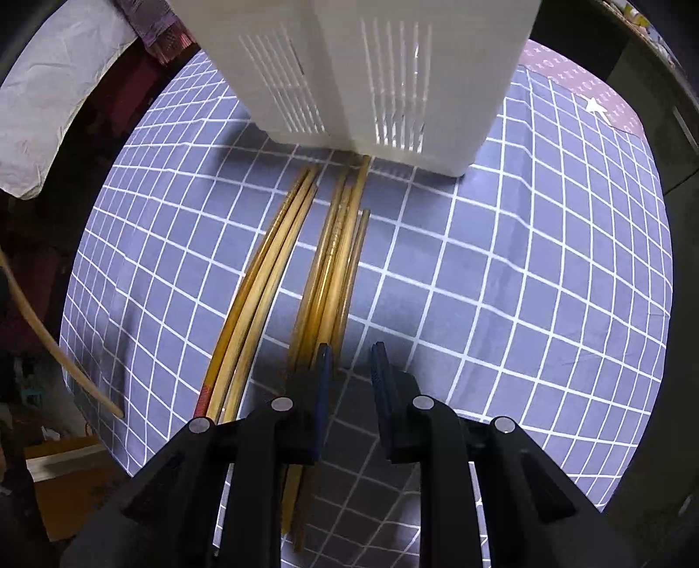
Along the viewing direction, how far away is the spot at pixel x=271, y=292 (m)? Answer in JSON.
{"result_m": 0.146}
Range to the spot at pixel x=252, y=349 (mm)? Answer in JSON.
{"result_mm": 143}
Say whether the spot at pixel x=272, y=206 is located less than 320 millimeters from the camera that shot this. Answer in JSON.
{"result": true}
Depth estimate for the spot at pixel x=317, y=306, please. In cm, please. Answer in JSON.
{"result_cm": 14.0}
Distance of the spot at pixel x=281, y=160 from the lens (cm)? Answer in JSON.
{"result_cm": 16.1}
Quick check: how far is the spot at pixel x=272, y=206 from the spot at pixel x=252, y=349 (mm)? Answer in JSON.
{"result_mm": 86}
